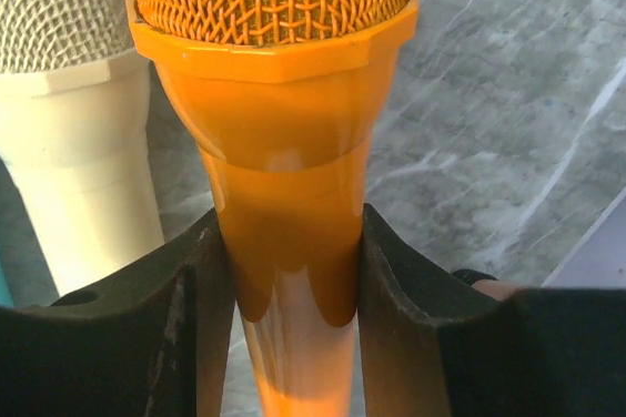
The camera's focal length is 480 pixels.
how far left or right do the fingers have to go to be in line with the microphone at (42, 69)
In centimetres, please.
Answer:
5.2 cm left, more or less.
